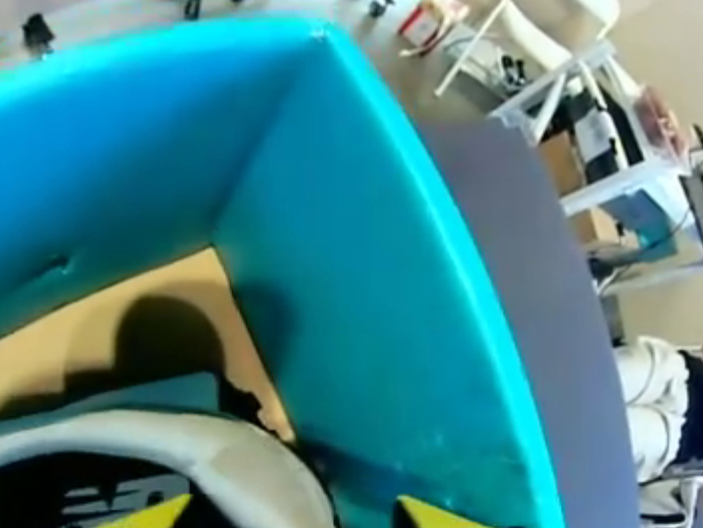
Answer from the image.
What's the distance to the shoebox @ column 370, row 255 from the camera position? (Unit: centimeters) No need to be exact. About 10 centimeters.
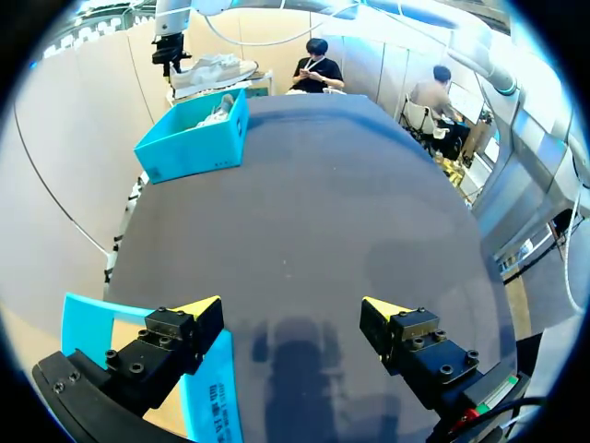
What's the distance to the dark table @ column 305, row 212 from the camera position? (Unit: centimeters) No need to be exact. About 40 centimeters.
